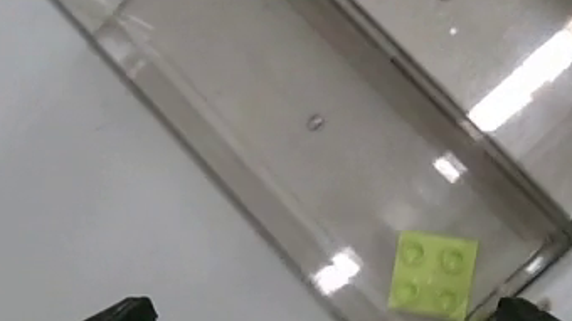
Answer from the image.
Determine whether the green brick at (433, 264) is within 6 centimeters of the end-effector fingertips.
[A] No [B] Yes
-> A
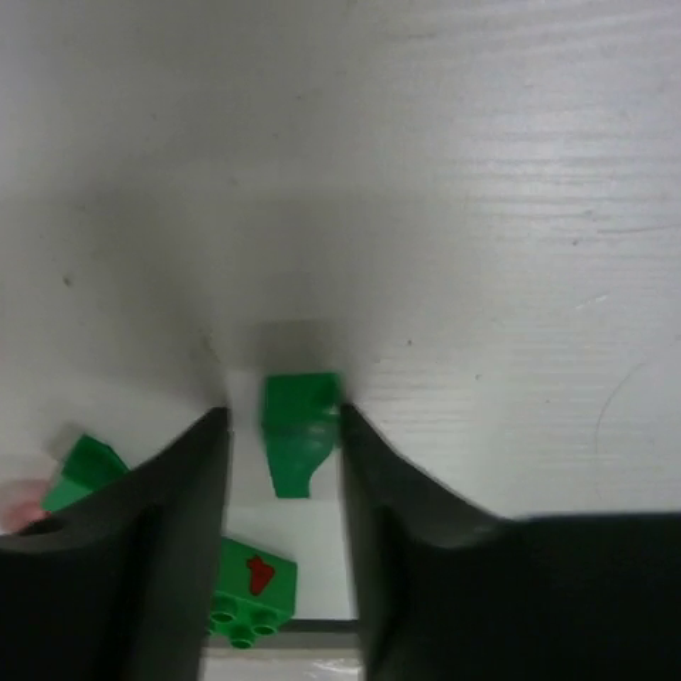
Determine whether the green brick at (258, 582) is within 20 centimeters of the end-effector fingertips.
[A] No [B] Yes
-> B
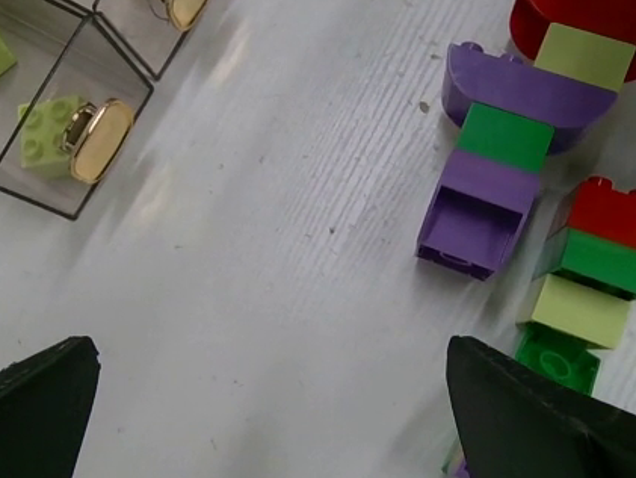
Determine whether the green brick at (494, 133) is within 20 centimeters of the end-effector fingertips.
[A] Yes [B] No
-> A
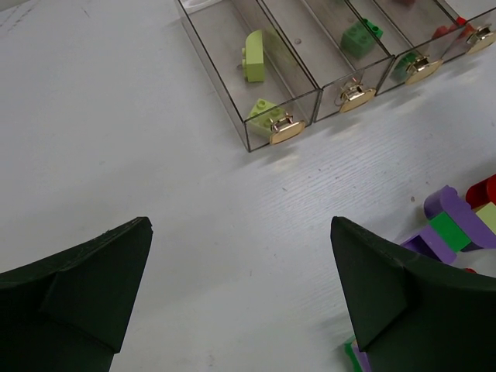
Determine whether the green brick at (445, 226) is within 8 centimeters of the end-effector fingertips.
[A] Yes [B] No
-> B
